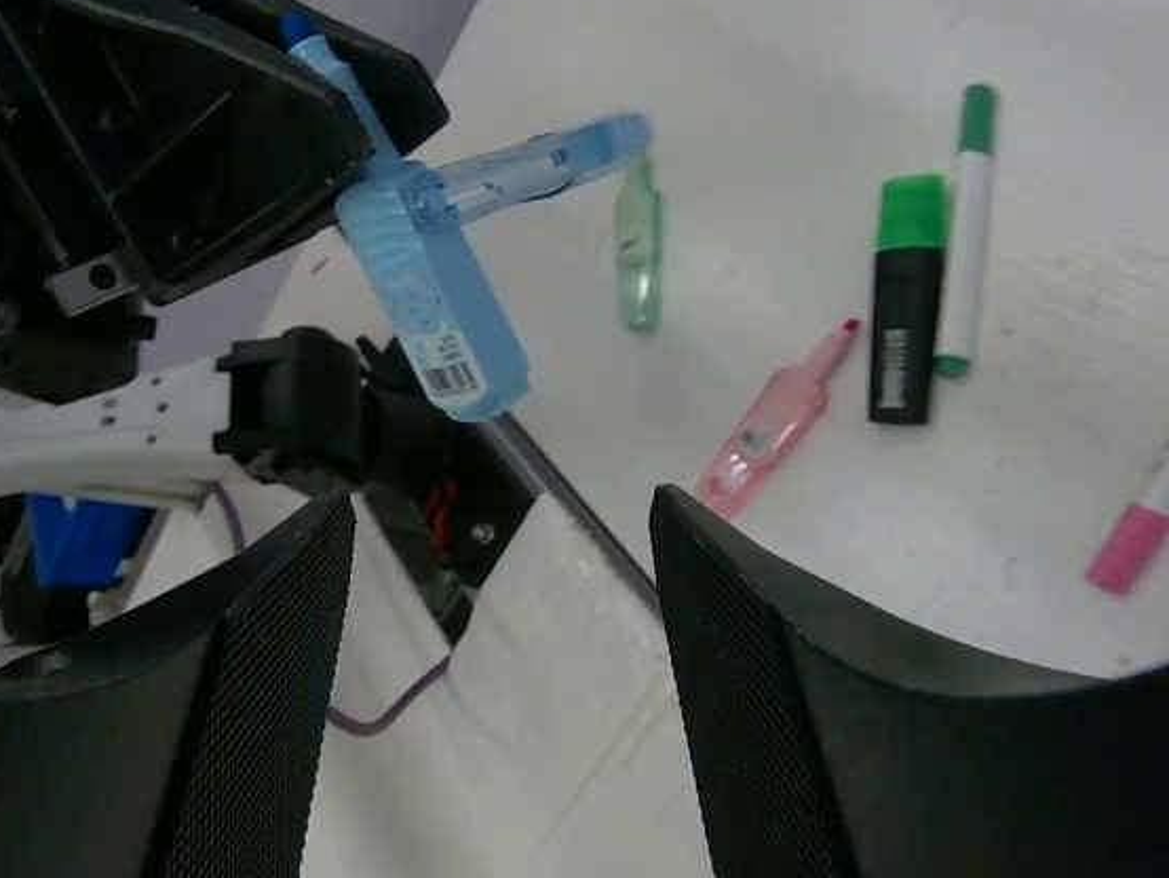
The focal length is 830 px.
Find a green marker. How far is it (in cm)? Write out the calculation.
Location: (973, 165)
Endpoints: (953, 377), (982, 85)
Size in pixels = √((982 − 953)² + (377 − 85)²) = 293 px
Actual size ≈ 12.4 cm
Distance from the camera = focal length × actual size ÷ size in pixels = 830 × 12.4 ÷ 293 = 35.1 cm
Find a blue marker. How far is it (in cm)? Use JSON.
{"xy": [401, 214], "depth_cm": 14.0}
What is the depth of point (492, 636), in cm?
48.5
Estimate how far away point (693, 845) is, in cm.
36.4
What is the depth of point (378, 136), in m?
0.142
